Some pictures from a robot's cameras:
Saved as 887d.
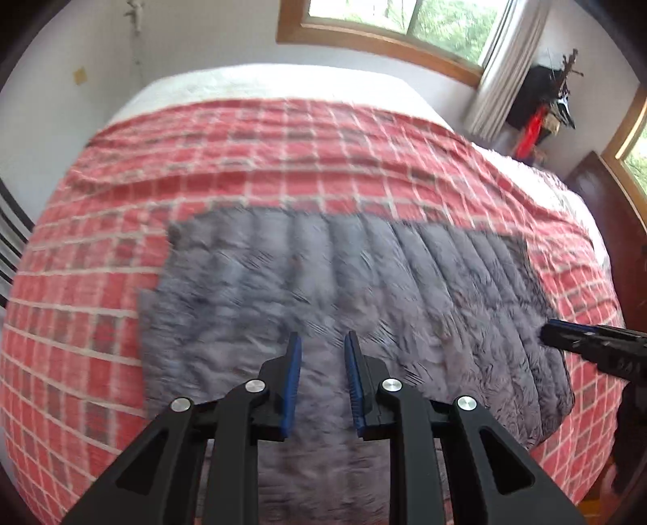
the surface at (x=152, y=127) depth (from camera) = 14.5 inches
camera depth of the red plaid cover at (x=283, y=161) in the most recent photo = 13.0 inches
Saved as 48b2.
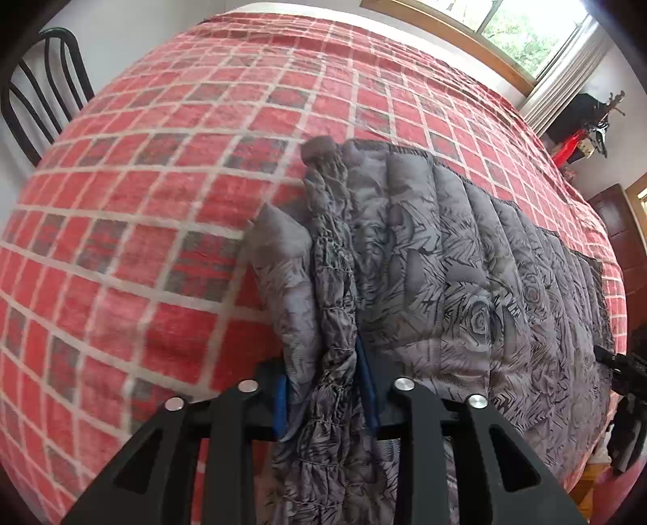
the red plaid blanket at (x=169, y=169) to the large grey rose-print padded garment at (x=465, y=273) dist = 8.7 inches
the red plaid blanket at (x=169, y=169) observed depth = 6.2 inches
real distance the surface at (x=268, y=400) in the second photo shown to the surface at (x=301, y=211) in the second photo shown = 3.8 inches
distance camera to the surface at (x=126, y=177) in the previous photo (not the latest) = 11.3 inches
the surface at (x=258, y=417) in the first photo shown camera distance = 2.6 inches
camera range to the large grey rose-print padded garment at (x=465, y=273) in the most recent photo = 4.8 inches
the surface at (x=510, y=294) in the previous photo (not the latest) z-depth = 9.2 inches
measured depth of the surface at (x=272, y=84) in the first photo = 20.0 inches
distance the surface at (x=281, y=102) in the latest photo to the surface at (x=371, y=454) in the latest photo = 11.5 inches
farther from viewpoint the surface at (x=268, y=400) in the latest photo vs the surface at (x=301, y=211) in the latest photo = the surface at (x=301, y=211) in the latest photo
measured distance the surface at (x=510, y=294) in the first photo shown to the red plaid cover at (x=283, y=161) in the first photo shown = 13.9 inches
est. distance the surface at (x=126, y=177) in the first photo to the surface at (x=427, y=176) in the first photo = 19.4 inches
